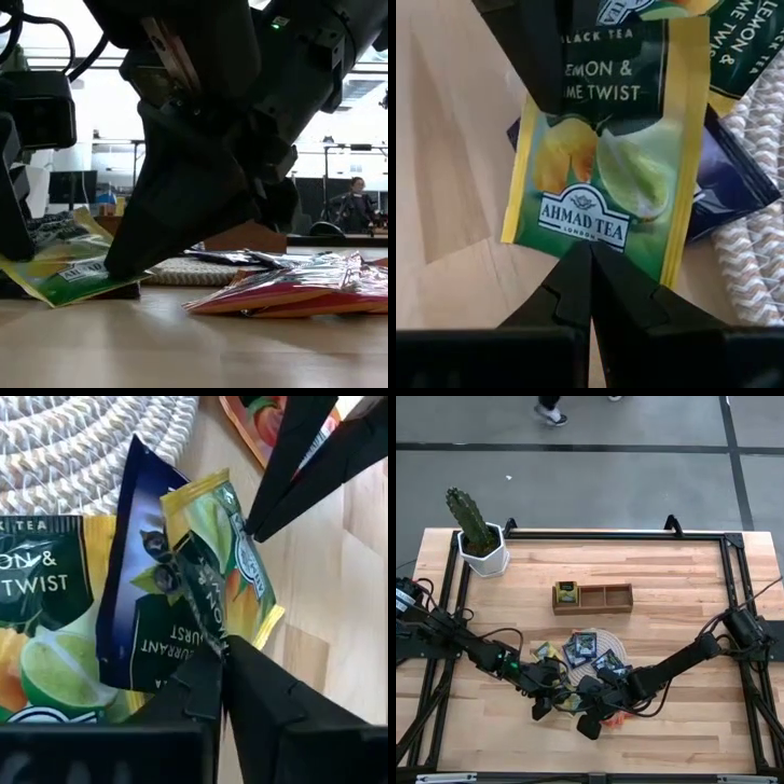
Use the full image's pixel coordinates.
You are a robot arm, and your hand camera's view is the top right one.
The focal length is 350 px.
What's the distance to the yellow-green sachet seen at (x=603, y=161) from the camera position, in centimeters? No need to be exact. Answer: 11 cm
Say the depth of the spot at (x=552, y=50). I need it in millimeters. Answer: 104 mm
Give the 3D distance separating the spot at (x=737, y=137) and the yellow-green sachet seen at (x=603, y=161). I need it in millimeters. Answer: 42 mm
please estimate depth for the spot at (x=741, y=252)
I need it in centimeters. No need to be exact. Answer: 10 cm
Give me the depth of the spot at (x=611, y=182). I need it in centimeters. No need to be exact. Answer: 11 cm
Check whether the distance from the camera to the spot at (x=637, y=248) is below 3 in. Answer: no
